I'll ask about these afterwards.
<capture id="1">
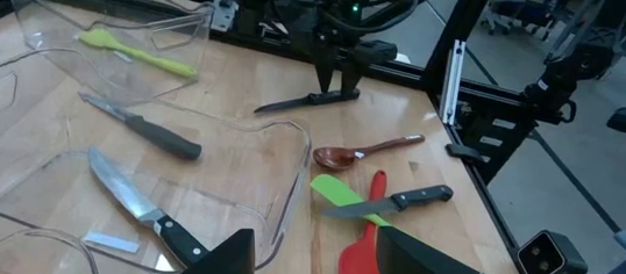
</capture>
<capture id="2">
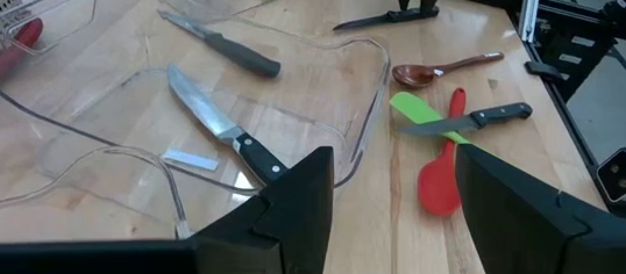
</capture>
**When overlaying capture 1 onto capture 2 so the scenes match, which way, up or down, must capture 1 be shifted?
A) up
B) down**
A

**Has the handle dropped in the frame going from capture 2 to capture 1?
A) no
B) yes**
B

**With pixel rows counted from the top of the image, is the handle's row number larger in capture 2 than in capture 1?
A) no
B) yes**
A

